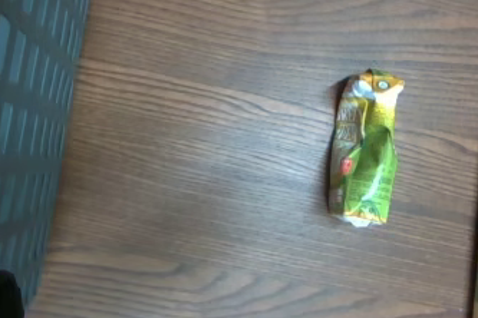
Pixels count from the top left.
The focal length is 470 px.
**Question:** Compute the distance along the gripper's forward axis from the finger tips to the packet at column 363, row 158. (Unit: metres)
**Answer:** About 0.273 m, forward only.

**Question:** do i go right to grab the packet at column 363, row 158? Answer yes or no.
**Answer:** Yes.

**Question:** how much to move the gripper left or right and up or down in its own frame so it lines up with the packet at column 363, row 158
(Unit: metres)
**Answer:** The gripper should go 0.087 m right and 0.120 m down.

